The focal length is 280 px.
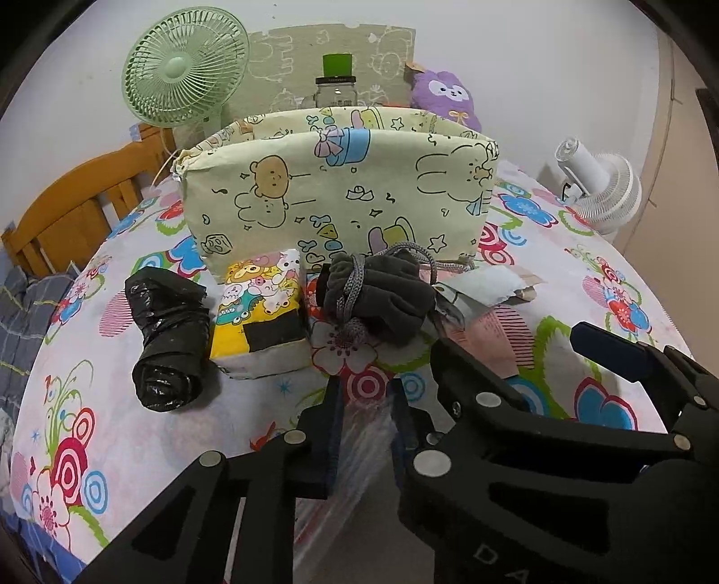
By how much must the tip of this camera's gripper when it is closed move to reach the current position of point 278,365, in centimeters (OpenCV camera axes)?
(-4.2, -0.9, 0.2)

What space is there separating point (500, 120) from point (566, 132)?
0.902ft

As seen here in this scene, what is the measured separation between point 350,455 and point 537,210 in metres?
0.35

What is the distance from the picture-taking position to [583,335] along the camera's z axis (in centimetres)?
12.2

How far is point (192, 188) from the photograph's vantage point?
12.1 cm

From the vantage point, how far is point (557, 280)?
192 mm

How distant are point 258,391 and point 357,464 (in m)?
0.06

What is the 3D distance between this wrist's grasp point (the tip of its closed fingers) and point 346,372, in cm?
1.3

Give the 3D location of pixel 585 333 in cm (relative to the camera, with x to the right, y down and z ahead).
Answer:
(12.8, 1.1, 12.0)

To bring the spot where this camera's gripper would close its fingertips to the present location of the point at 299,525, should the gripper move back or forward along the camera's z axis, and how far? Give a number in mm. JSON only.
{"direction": "back", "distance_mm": 42}

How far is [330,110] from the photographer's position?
21.6cm

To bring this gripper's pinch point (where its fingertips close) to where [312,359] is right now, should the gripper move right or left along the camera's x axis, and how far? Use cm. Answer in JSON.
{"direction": "left", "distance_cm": 2.6}

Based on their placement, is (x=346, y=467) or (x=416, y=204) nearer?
(x=346, y=467)

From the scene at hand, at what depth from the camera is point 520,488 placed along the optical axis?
1.65 inches

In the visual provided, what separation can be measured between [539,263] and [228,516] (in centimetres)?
26.5

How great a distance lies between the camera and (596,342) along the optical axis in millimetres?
112

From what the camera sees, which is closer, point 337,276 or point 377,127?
point 337,276

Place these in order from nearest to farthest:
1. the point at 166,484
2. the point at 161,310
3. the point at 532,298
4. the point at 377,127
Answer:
the point at 166,484
the point at 161,310
the point at 532,298
the point at 377,127

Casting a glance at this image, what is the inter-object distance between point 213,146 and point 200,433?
189 millimetres

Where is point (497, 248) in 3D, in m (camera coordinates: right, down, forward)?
(0.119, -0.058, 0.218)

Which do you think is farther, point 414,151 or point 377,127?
point 377,127

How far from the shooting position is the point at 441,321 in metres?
0.15

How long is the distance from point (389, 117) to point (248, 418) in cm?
28.1

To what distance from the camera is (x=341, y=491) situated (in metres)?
0.10

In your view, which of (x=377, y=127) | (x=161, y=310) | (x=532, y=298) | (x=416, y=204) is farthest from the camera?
(x=377, y=127)

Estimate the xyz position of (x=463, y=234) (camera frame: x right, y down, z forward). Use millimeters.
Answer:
(68, -54, 172)

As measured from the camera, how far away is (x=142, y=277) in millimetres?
124
